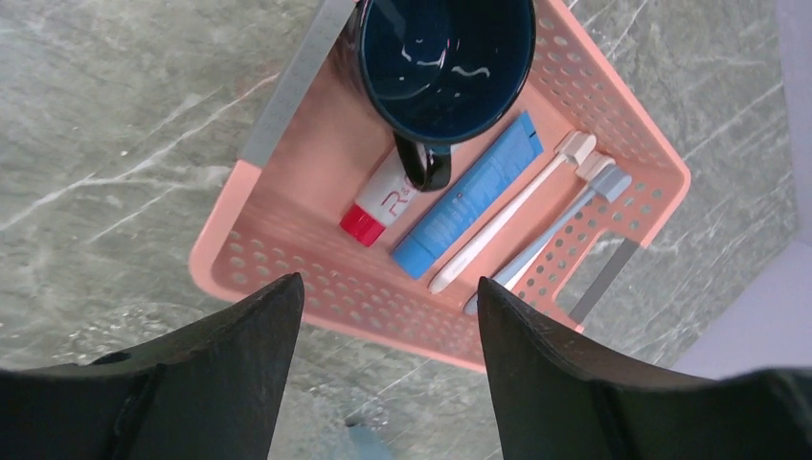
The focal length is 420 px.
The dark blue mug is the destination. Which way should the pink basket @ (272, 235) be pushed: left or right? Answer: right
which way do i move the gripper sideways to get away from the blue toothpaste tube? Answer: left
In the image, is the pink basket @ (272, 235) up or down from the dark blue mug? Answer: down
